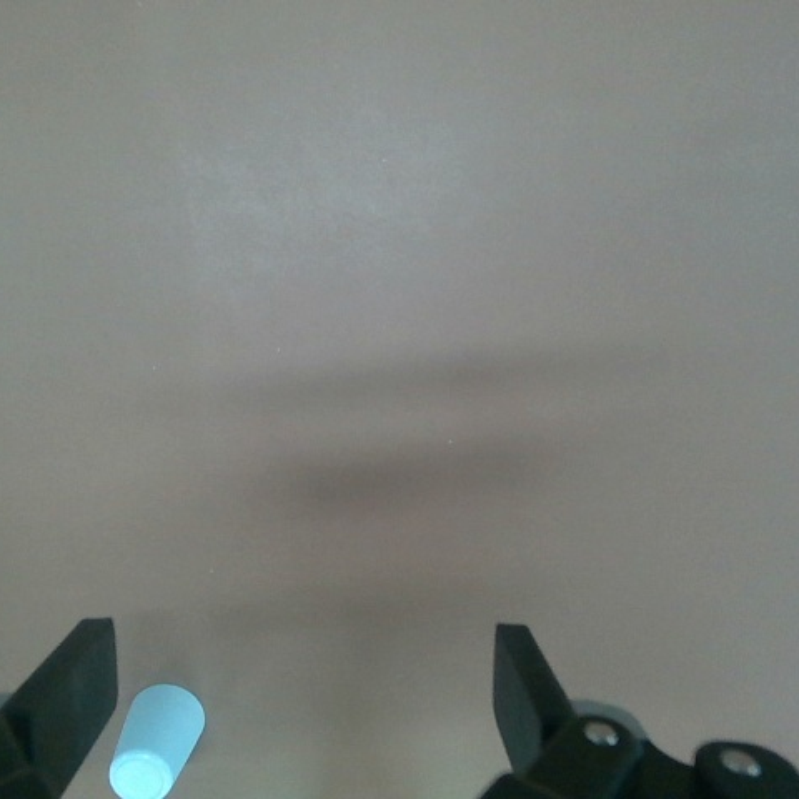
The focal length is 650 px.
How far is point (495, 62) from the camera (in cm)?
51.9
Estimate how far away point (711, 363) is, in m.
0.567
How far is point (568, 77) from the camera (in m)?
0.521
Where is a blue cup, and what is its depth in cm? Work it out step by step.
Location: (158, 741)
Edges: (122, 732), (189, 756)
Size in the image = sqrt((189 - 122)^2 + (756 - 732)^2) = 71 px
True size: about 6.7 cm
Distance from the camera = focal length * true size / size in the image = 650 * 6.7 / 71 = 61.3 cm
